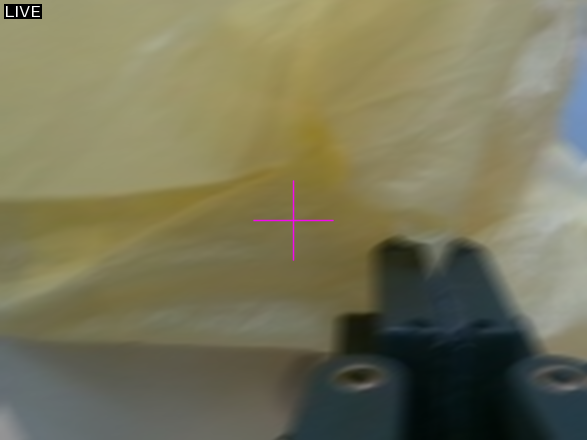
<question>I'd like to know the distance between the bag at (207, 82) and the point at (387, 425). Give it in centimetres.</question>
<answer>9.5 cm</answer>
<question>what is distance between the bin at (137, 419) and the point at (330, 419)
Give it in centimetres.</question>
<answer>12.4 cm</answer>
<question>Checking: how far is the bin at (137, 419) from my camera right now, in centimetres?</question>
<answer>17.2 cm</answer>
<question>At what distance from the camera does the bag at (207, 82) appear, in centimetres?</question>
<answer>13.5 cm</answer>
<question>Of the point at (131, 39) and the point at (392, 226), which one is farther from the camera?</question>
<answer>the point at (131, 39)</answer>
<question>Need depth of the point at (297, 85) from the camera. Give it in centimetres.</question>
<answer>11.9 cm</answer>
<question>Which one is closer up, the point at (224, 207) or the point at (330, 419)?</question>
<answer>the point at (330, 419)</answer>
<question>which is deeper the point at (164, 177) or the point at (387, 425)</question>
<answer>the point at (164, 177)</answer>
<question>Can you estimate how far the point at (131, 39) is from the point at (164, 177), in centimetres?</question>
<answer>3.8 cm</answer>
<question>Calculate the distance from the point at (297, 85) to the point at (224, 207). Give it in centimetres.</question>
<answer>2.8 cm</answer>
